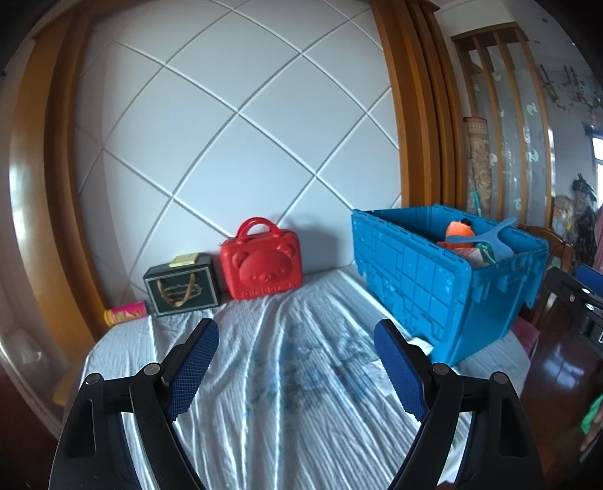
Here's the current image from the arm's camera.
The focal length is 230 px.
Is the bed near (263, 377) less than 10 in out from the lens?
no
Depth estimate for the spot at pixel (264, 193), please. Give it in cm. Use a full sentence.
The estimated depth of the spot at pixel (264, 193) from the camera is 88.3 cm.
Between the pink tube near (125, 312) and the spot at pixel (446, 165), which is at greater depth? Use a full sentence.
Of the pair the pink tube near (125, 312) and the spot at pixel (446, 165), the one farther out is the spot at pixel (446, 165).
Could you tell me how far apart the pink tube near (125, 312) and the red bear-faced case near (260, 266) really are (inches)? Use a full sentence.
A string stretched from the pink tube near (125, 312) to the red bear-faced case near (260, 266) would measure 23.2 in.
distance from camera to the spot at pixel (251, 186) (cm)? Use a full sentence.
From the viewpoint of this photo, the spot at pixel (251, 186) is 85.9 cm away.
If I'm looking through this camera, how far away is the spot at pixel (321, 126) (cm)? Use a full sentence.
The spot at pixel (321, 126) lies at roughly 85.8 cm from the camera.
